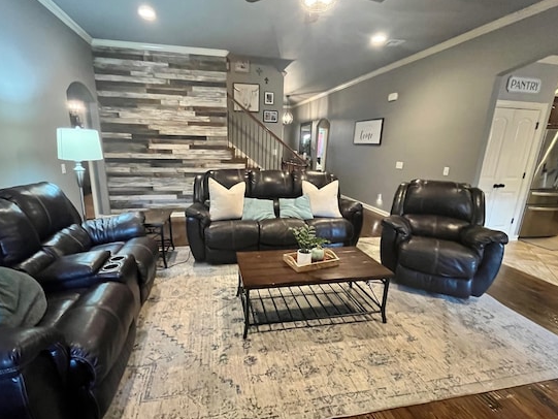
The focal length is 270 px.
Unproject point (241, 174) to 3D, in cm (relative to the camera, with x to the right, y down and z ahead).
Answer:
(-50, -45, 344)

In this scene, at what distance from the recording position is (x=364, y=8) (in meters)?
3.02

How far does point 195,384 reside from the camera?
1.54 m

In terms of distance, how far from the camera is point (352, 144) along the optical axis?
6586 millimetres

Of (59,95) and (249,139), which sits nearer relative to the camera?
(59,95)

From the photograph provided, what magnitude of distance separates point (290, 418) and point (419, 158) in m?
4.46

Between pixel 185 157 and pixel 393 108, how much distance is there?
4002 millimetres

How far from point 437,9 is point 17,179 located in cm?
474

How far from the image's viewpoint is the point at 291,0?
9.29ft

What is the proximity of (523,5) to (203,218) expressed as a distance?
4073 mm

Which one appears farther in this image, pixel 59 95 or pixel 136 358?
pixel 59 95

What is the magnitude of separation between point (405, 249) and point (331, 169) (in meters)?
5.38

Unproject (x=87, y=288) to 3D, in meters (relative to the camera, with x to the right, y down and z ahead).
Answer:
(-1.24, 0.51, 1.63)

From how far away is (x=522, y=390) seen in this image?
167cm

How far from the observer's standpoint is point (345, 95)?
22.4ft

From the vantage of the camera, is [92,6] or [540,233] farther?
[540,233]

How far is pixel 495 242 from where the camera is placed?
2451 mm

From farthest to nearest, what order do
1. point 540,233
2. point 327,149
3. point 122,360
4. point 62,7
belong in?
1. point 327,149
2. point 540,233
3. point 62,7
4. point 122,360

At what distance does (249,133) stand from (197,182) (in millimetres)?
2544

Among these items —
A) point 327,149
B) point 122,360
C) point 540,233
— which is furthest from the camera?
point 327,149

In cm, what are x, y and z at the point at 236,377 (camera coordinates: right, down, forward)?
(-26, 101, 161)

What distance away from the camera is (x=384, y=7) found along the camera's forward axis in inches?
119

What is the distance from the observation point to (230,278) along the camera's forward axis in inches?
108
